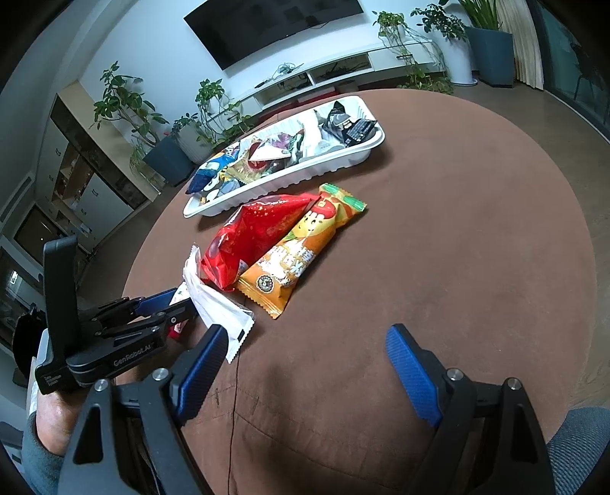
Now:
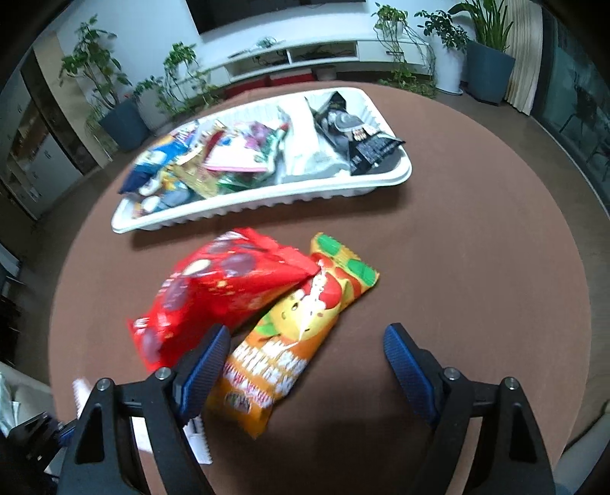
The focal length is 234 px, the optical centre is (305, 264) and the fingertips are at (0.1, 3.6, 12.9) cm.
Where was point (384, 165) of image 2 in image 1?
[365, 139]
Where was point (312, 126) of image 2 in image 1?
[317, 126]
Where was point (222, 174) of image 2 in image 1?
[262, 169]
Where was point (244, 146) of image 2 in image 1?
[275, 146]
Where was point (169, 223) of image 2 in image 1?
[226, 206]
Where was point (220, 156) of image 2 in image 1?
[259, 154]
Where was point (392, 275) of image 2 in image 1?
[376, 205]
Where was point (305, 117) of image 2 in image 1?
[312, 123]
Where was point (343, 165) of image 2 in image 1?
[340, 146]
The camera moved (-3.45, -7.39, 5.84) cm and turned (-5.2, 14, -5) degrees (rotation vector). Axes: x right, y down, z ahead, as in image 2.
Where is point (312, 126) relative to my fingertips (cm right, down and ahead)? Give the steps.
In image 1: (317, 126)
Lens distortion: too large to triangulate
Depth: about 16.9 cm
Right of the camera: about 0.5 cm
Down from the camera: about -11.4 cm
Offset = (right, down, depth) - fingertips = (0.5, -11.4, 16.9) - (0.1, 3.6, 12.9) = (0.4, -15.0, 4.0) cm
Between the fingers? no
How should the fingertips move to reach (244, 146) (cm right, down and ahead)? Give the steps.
In image 1: (275, 146)
Lens distortion: too large to triangulate
Depth: about 17.3 cm
Right of the camera: about -5.1 cm
Down from the camera: about -9.9 cm
Offset = (right, down, depth) - fingertips = (-5.1, -9.9, 17.3) - (0.1, 3.6, 12.9) = (-5.2, -13.5, 4.4) cm
Between the fingers? no
